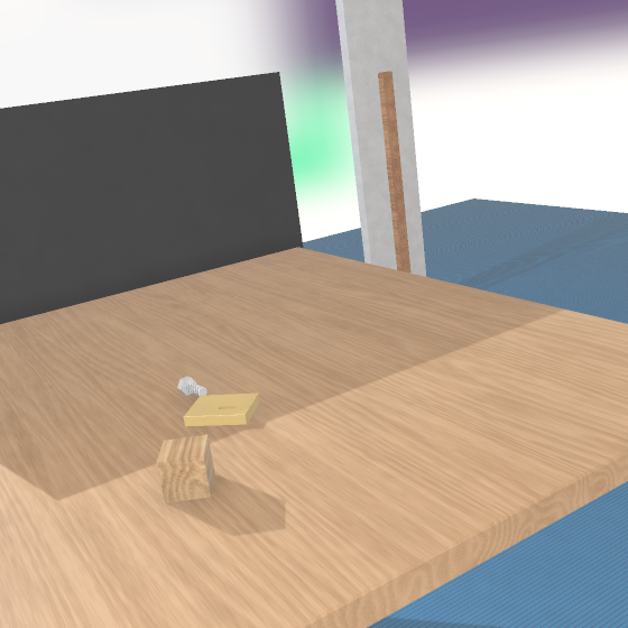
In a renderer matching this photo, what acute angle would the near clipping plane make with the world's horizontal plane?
~73 degrees
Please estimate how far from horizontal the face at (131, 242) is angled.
~90 degrees
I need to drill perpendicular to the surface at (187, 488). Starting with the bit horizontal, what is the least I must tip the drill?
~0 degrees
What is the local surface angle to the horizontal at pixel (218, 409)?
~2 degrees
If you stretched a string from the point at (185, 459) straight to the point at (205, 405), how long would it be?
~7.0 inches
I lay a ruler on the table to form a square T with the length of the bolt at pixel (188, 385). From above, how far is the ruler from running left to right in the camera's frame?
~38 degrees
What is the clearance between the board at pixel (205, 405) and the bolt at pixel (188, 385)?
~0.4 inches
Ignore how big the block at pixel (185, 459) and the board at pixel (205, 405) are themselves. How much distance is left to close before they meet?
~4.0 inches
